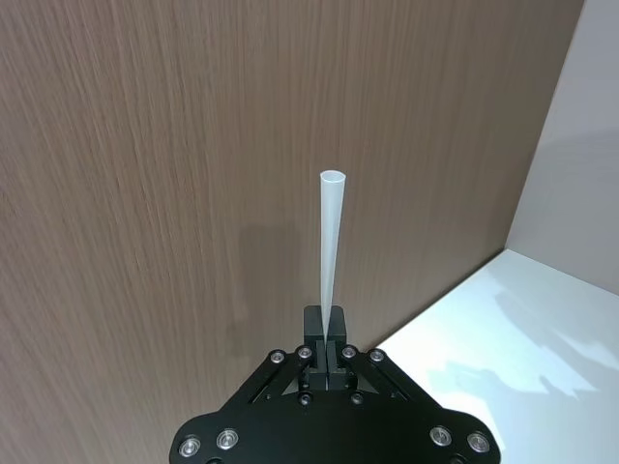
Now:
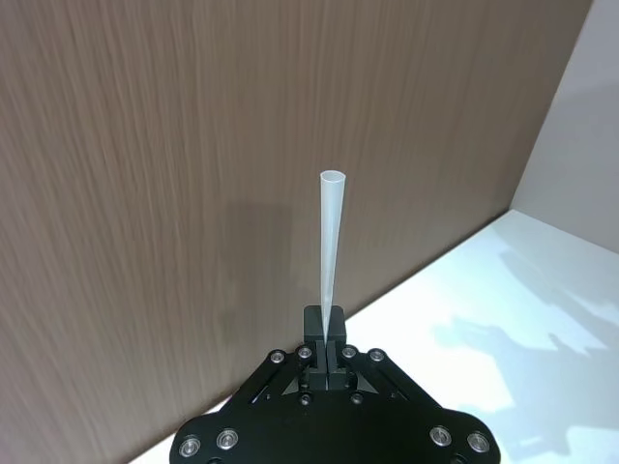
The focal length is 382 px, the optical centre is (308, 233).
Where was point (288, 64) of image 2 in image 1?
[288, 165]
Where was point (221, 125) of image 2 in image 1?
[233, 220]
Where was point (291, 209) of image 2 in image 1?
[294, 277]
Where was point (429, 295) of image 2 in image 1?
[426, 339]
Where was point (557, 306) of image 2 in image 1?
[548, 348]
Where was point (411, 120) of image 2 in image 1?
[399, 189]
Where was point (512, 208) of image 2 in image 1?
[506, 248]
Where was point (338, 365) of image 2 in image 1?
on the gripper
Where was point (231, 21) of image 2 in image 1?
[241, 143]
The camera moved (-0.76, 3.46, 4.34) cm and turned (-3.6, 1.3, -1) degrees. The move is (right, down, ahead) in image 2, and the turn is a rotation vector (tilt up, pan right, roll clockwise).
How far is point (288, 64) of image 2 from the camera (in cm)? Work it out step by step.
Match in image 1: (288, 165)
Lens distortion: small
Corrected for the turn = (288, 165) rotated by (3.6, -1.3, 1) degrees = (280, 139)
Shift in y = 139 - 64 = 75 px
Pixels from centre = 139 - 233 = -94 px
Depth = (focal length × move down - pixels from centre × move ahead) / shift = (382 × 3.46 - (-94) × 4.34) / 75 = (1321.72 - (-407.96)) / 75 = 1729.68 / 75 = 23.1 cm
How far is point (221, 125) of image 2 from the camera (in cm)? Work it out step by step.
Match in image 1: (233, 220)
Lens distortion: small
Corrected for the turn = (233, 220) rotated by (3.6, -1.3, 1) degrees = (224, 194)
Shift in y = 194 - 125 = 69 px
Pixels from centre = 194 - 233 = -39 px
Depth = (focal length × move down - pixels from centre × move ahead) / shift = (382 × 3.46 - (-39) × 4.34) / 69 = (1321.72 - (-169.26)) / 69 = 1490.98 / 69 = 21.6 cm
